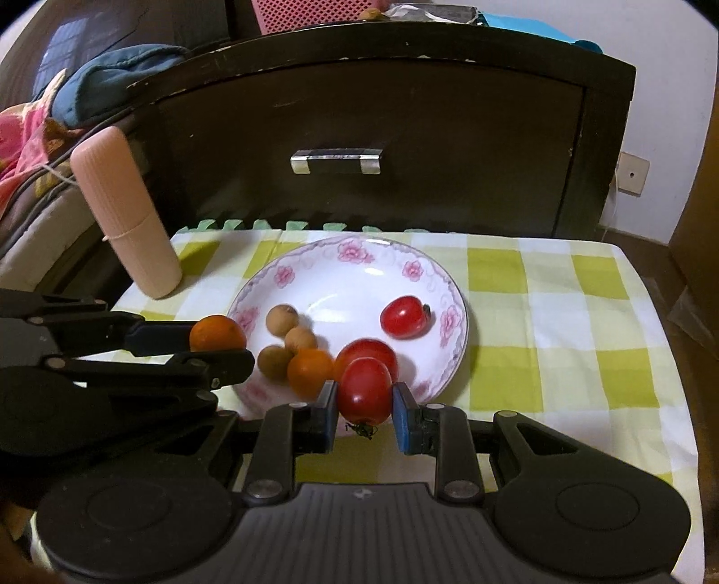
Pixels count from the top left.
To be placed on the drawer handle at (323, 161), does the green-checked cloth at (567, 347) have to go down or up in the frame?

up

In terms of the image's left and right, which way does the green-checked cloth at (567, 347) go to reach the drawer handle at (323, 161)?

left

If the green-checked cloth at (567, 347) were picked up and set down at the plate at (338, 282), which way would it have moved across the image: left or right?

left

Using the green-checked cloth at (567, 347) as the anchor, say whether the small red tomato at (405, 317) is right or left of it in the image.

left

Would the small red tomato at (405, 317) be too wide for fingers opened to 16 millimeters?

Yes.

Relative to the photo, should the drawer handle at (323, 161) be pushed down or up so it arrives at the small red tomato at (405, 317)?

down

